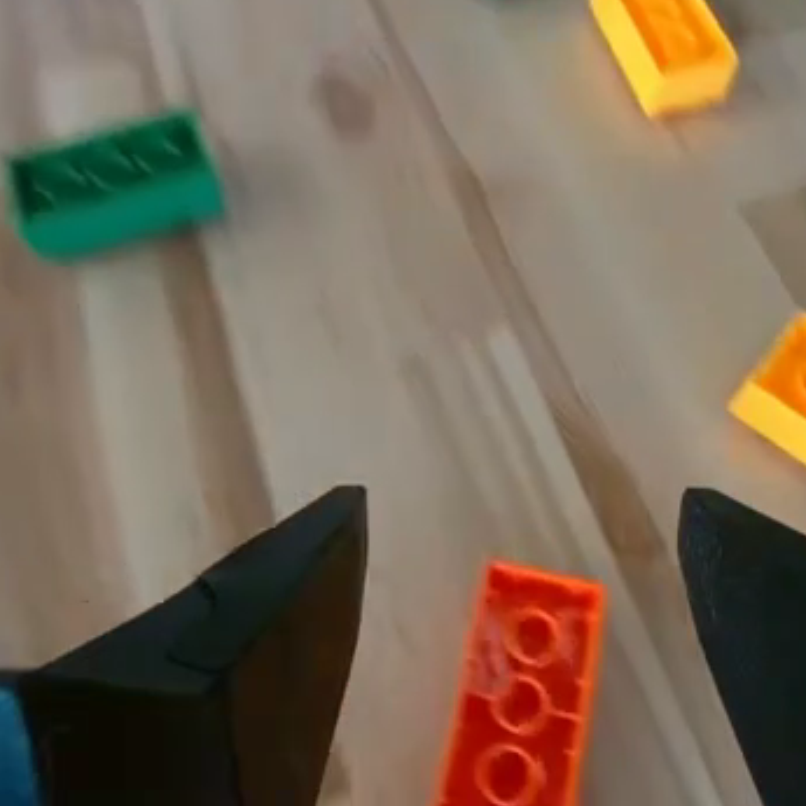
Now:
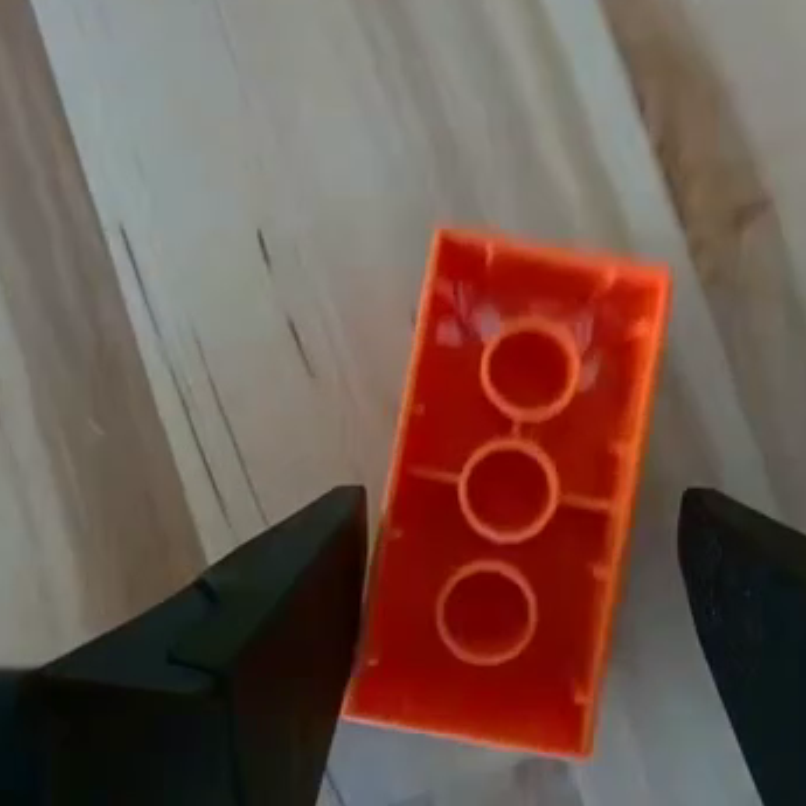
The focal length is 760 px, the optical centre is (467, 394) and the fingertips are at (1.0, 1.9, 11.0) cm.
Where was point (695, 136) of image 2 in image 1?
[618, 507]
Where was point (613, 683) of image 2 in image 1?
out of view
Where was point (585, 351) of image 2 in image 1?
[562, 628]
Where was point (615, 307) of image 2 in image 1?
[577, 604]
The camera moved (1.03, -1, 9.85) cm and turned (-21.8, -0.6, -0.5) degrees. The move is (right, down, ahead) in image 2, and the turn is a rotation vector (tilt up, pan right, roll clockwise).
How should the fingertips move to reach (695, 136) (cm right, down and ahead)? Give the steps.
Same point in image 1: (618, 507)
Lens distortion: small
Without the rotation = (618, 507) rotated by (21.8, 0.6, 0.5) degrees = (629, 215)
Parallax in y = 215 - 136 = 79 px
Pixels from centre = 215 - 394 = -179 px
Depth = (focal length * move down - pixels from centre * move ahead) / parallax = (760 * (-1) - (-179) * 9.85) / 79 = (-760 - (-1763.15)) / 79 = 1003.15 / 79 = 12.7 cm
Right of the camera = (x - centre x) * depth / focal length = (695 - 467) * 12.7 / 760 = 3.8 cm
Down from the camera = (y - centre y) * depth / focal length = (136 - 394) * 12.7 / 760 = -4.3 cm
Offset = (right, down, depth) - fingertips = (3.8, -4.3, 12.7) - (1.0, 1.9, 11.0) = (2.8, -6.2, 1.7) cm
Would closing now pinch that exact spot? no
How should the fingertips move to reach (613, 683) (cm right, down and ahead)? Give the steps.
Same point in image 1: out of view, so can't triangulate
Depth by eye ~ 12.1 cm
Right of the camera = (x - centre x) * depth / focal length = (613 - 467) * 12.1 / 760 = 2.3 cm
Down from the camera = (y - centre y) * depth / focal length = (683 - 394) * 12.1 / 760 = 4.6 cm
Offset = (right, down, depth) - fingertips = (2.3, 4.6, 12.1) - (1.0, 1.9, 11.0) = (1.3, 2.7, 1.1) cm
Would closing now pinch that exact spot? no
